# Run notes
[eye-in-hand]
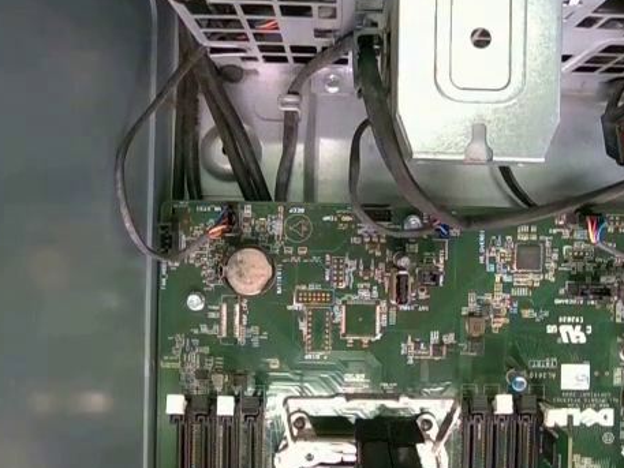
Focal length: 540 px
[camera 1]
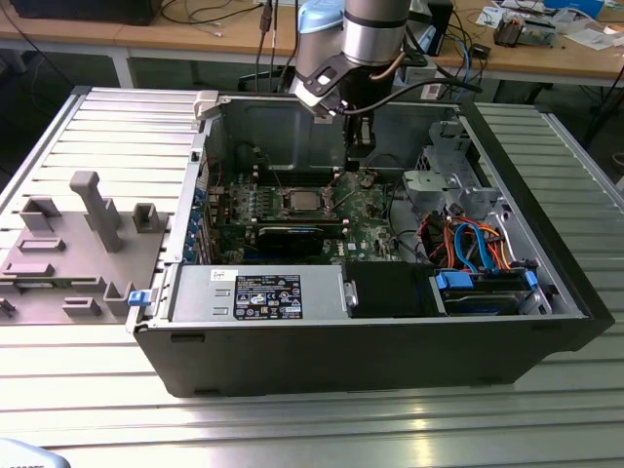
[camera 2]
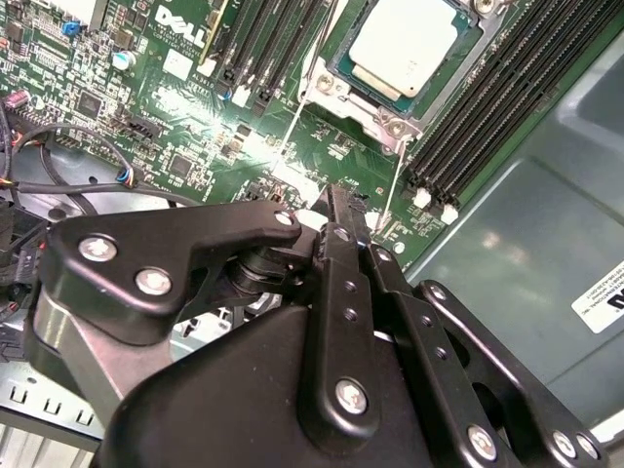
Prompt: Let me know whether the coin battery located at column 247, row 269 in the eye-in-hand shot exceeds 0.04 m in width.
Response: no

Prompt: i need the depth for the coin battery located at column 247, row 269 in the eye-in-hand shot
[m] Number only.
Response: 0.231

